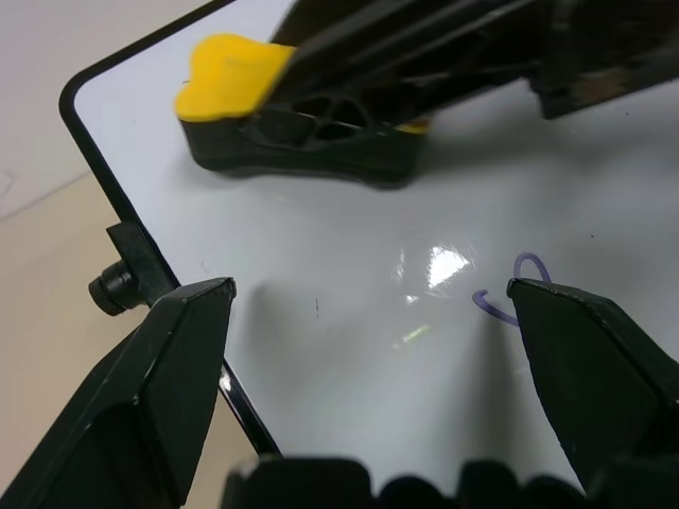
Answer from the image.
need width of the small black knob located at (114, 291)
Best guess: 13 mm.
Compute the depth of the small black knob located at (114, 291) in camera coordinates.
I'd say 109 mm.
